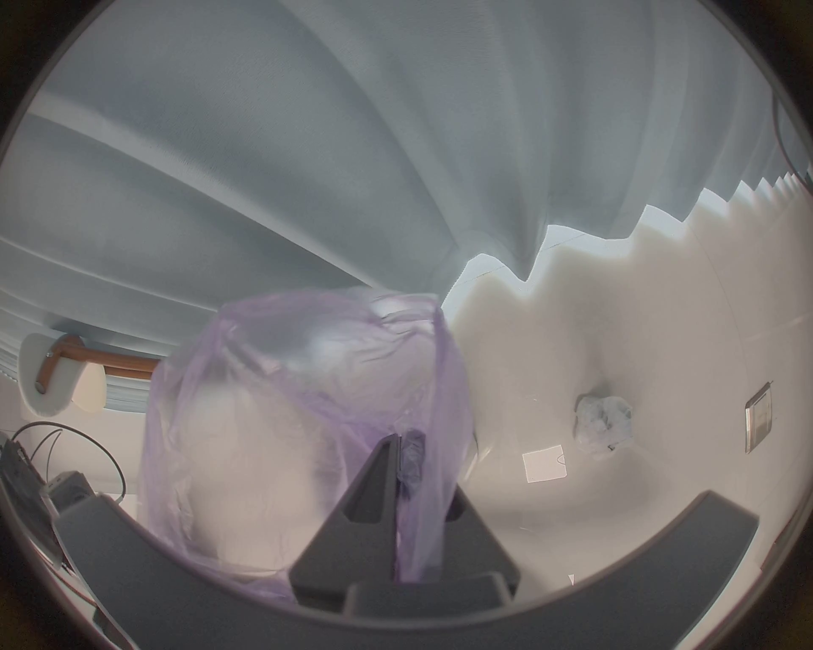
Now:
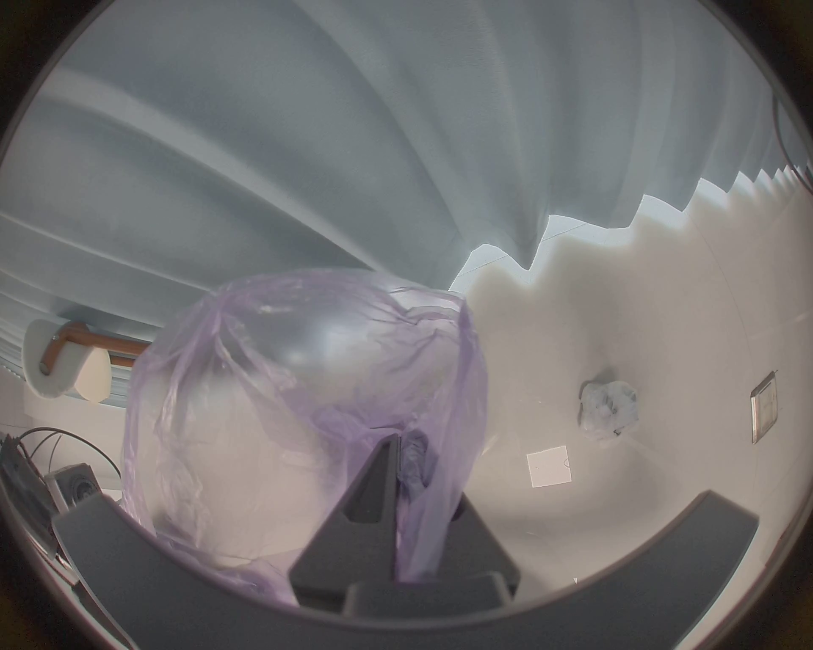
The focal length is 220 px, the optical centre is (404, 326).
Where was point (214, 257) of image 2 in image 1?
[204, 274]
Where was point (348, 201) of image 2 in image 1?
[341, 219]
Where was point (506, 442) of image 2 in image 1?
[502, 453]
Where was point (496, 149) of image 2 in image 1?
[497, 164]
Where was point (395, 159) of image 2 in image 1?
[390, 172]
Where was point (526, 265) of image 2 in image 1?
[523, 277]
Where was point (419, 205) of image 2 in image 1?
[415, 219]
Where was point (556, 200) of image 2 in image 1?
[555, 211]
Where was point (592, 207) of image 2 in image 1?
[592, 219]
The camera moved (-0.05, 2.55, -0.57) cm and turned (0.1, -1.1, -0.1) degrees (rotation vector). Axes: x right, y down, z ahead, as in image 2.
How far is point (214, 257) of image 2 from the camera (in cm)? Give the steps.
Match in image 1: (204, 274)
Lens distortion: too large to triangulate
Estimated depth: about 24.3 cm
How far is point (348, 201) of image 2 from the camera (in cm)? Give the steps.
Match in image 1: (341, 219)
Lens distortion: too large to triangulate
Estimated depth: about 21.9 cm
